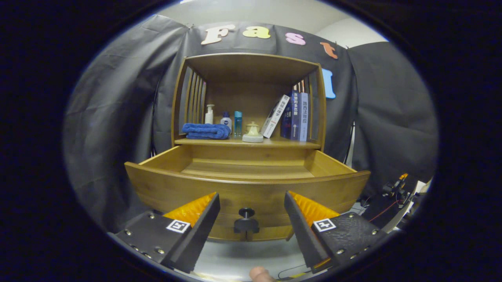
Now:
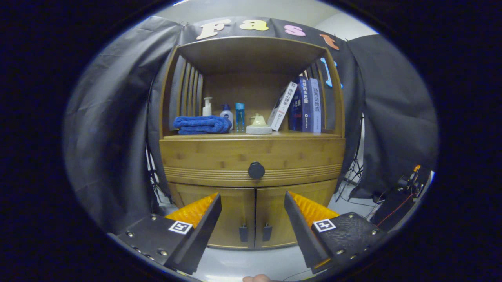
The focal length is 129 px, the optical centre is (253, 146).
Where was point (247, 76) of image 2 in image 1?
[246, 86]
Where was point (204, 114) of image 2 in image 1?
[207, 120]
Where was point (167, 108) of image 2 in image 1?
[177, 116]
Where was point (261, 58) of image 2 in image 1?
[259, 72]
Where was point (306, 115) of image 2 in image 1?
[294, 125]
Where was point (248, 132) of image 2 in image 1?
[244, 140]
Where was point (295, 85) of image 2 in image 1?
[288, 98]
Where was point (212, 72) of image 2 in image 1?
[214, 80]
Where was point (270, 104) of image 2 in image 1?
[265, 113]
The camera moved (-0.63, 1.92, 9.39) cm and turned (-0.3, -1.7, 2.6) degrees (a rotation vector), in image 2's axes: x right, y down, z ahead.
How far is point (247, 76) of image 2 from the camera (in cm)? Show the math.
In image 1: (246, 86)
Lens distortion: too large to triangulate
Depth by eye ~ 60.8 cm
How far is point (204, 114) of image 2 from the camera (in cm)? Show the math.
In image 1: (207, 120)
Lens distortion: too large to triangulate
Depth by eye ~ 56.0 cm
